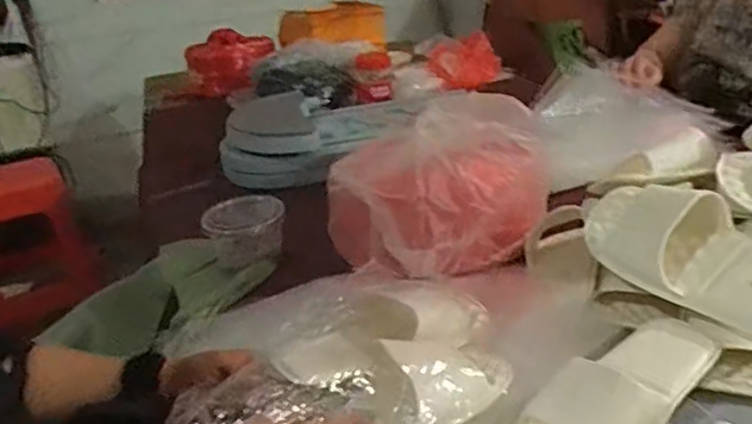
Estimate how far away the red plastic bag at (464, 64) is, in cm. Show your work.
Edges: (429, 70), (493, 49)
Real span ~ 17.9 cm
Span in pixels = sqrt((493 - 429)**2 + (70 - 49)**2) = 67 px
Focal length ~ 680 px
Distance = focal length * real span / span in pixels = 680 * 17.9 / 67 = 181.7 cm
